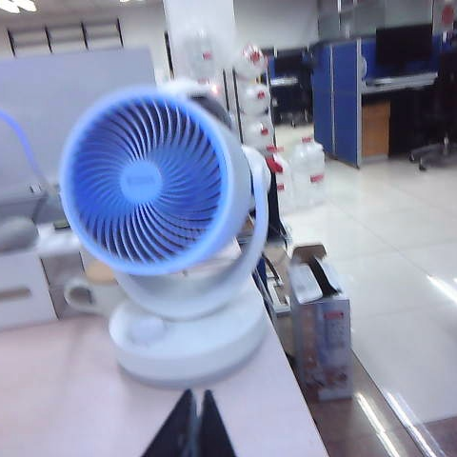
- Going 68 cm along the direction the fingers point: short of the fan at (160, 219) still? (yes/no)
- no
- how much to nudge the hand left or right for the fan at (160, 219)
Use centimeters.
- 7.8 cm left to line up with the fan at (160, 219).
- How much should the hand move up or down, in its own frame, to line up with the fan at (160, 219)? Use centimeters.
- The gripper's vertical error to the fan at (160, 219), expressed in its own frame, is 14.9 cm down.
